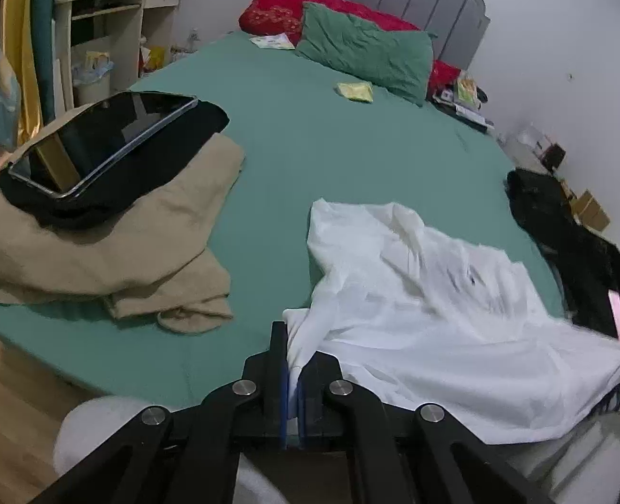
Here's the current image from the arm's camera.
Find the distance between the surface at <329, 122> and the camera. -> ~65.6 centimetres
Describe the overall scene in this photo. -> A bed with a green sheet fills most of the view, with red and green pillows at the far end and clothes lying on it. A black gripper in the foreground is at the edge of a white garment, while a dark-screened device rests on black and tan clothing to the left. Shelves stand in the background on the left, and more items are piled along the right side.
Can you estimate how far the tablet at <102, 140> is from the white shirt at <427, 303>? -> ~42.9 centimetres
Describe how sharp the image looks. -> Somewhat soft and grainy
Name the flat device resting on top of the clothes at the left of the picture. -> A tablet or phone
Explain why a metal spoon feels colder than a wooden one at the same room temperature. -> Metal conducts heat away from your hand faster than wood does.
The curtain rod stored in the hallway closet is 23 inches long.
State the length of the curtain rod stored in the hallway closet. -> 23 inches
